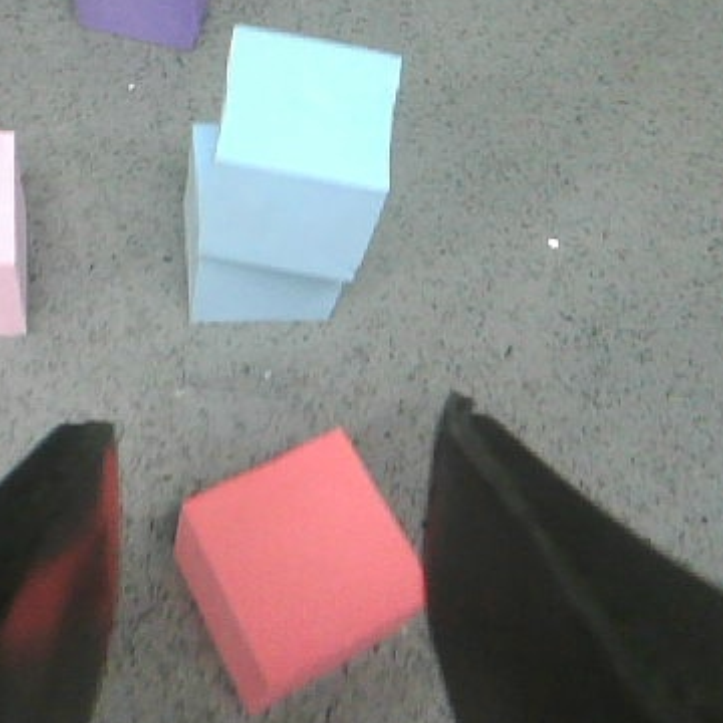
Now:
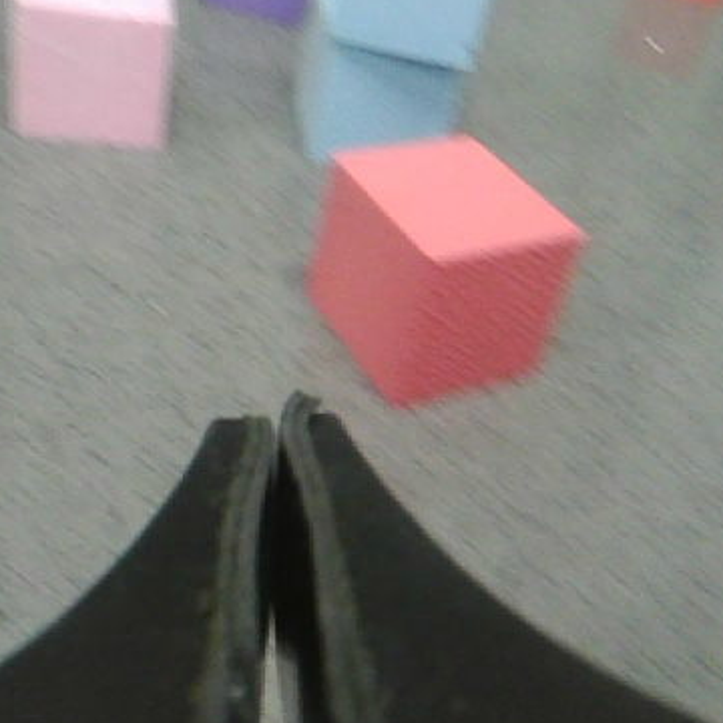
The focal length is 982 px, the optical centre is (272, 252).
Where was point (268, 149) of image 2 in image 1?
[147, 310]
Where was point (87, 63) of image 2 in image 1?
out of view
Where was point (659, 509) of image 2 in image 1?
out of view
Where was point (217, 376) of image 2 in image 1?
hidden
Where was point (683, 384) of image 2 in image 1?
hidden
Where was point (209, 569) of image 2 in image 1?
on the gripper
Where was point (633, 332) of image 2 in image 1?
hidden
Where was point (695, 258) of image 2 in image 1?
[590, 419]
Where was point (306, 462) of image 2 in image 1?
on the gripper
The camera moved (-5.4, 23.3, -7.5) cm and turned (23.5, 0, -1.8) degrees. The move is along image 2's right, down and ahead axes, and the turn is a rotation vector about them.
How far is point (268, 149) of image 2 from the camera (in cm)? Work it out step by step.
Same point in image 1: (147, 310)
Lens distortion: small
With the camera's turn undone = (147, 310) rotated by (-23.5, 0, 1.8) degrees = (123, 745)
Disparity in y = 745 − 149 = 596 px
Pixels from centre = 745 − 252 = 493 px
Depth = (focal length × move down − pixels from centre × move ahead) ÷ disparity = (982 × 23.3 − 493 × (-7.5)) ÷ 596 = (22880.6 − (-3697.5)) ÷ 596 = 26578.1 ÷ 596 = 44.6 cm
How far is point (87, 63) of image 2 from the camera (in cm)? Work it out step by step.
Same point in image 1: out of view, so can't triangulate
Estimated depth ≈ 40.5 cm
